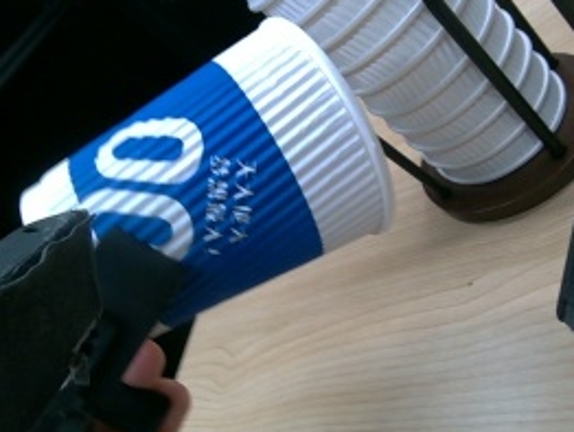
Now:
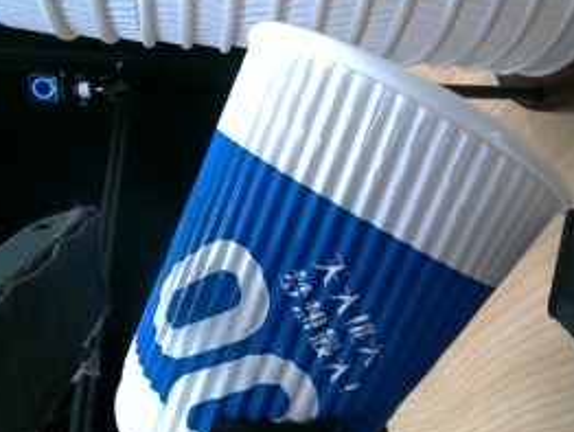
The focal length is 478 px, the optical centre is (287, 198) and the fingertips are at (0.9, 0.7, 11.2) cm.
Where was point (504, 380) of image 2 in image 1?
[300, 403]
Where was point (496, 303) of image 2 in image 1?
[327, 339]
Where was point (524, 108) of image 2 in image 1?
[429, 199]
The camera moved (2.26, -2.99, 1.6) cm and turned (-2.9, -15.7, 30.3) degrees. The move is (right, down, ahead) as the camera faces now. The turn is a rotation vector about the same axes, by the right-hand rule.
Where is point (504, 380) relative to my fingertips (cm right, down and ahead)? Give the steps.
Match in image 1: (300, 403)
Lens distortion: small
With the camera's turn undone = (300, 403) rotated by (2.9, 15.7, -30.3) degrees = (532, 319)
Disparity in y = 319 − 380 = -61 px
Pixels from centre = 319 − 198 = 121 px
Depth = (focal length × move down − pixels from centre × move ahead) ÷ disparity = (478 × (-2.99) − 121 × 1.6) ÷ (-61) = (-1429.22 − 193.6) ÷ (-61) = -1622.82 ÷ (-61) = 26.6 cm
Right of the camera = (x − centre x) × depth ÷ focal length = (504 − 287) × 26.6 ÷ 478 = 12.1 cm
Down from the camera = (y − centre y) × depth ÷ focal length = (380 − 198) × 26.6 ÷ 478 = 10.1 cm
Offset = (right, down, depth) − fingertips = (12.1, 10.1, 26.6) − (0.9, 0.7, 11.2) = (11.2, 9.4, 15.4) cm
Between the fingers? no
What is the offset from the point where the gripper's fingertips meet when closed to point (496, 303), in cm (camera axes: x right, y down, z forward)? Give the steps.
Match in image 1: (327, 339)
Lens distortion: small
With the camera's turn undone = (327, 339) rotated by (2.9, 15.7, -30.3) degrees = (524, 247)
Disparity in y = 247 − 303 = -56 px
Pixels from centre = 247 − 198 = 49 px
Depth = (focal length × move down − pixels from centre × move ahead) ÷ disparity = (478 × (-2.99) − 49 × 1.6) ÷ (-56) = (-1429.22 − 78.4) ÷ (-56) = -1507.62 ÷ (-56) = 26.9 cm
Right of the camera = (x − centre x) × depth ÷ focal length = (496 − 287) × 26.9 ÷ 478 = 11.8 cm
Down from the camera = (y − centre y) × depth ÷ focal length = (303 − 198) × 26.9 ÷ 478 = 5.9 cm
Offset = (right, down, depth) − fingertips = (11.8, 5.9, 26.9) − (0.9, 0.7, 11.2) = (10.9, 5.2, 15.7) cm
Between the fingers? no
